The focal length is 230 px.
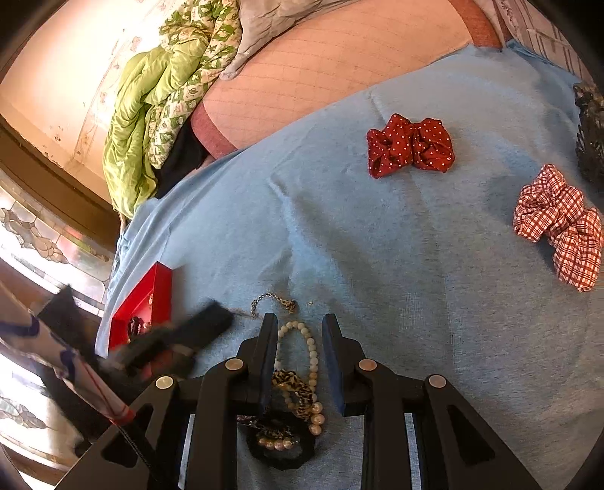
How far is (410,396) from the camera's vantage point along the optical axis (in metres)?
0.06

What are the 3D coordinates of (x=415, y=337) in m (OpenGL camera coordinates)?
(0.078, -0.051, -0.133)

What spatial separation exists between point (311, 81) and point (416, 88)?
0.706 ft

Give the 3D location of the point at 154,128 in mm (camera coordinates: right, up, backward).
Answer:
(-428, 394, -513)

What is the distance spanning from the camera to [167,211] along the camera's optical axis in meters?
0.54

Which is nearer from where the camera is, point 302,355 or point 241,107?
point 302,355

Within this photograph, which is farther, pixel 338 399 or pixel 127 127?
pixel 127 127

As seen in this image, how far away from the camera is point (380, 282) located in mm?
167

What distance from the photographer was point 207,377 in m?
0.07

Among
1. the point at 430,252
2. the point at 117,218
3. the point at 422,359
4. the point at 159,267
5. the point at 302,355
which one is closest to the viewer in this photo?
the point at 422,359

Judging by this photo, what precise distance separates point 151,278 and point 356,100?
499 millimetres

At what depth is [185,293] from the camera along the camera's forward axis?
12.68 inches

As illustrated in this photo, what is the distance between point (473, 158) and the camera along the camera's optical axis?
15.7cm

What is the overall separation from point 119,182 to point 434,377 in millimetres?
885

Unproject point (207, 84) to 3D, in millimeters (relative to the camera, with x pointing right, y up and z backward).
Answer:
(-216, 417, -401)

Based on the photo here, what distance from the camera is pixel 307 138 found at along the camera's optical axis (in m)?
0.34

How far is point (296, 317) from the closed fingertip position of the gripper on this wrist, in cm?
6.8

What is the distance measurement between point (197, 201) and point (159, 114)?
353mm

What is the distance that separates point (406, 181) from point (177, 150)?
63.1 cm

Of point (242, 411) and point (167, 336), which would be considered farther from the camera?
point (167, 336)

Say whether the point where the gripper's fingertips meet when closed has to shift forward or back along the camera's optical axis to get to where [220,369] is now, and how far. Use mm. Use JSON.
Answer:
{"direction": "back", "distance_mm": 56}

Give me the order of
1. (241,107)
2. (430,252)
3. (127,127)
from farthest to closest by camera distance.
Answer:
(127,127) → (241,107) → (430,252)

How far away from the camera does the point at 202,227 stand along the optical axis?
39.0cm

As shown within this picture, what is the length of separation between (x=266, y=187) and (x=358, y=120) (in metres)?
0.17

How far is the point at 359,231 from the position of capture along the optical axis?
0.20 meters

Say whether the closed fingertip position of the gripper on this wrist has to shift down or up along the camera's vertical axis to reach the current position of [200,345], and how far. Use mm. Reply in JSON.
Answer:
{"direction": "down", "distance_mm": 23}

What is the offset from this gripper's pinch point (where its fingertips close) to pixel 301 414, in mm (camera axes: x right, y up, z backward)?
(1, -71, -7)
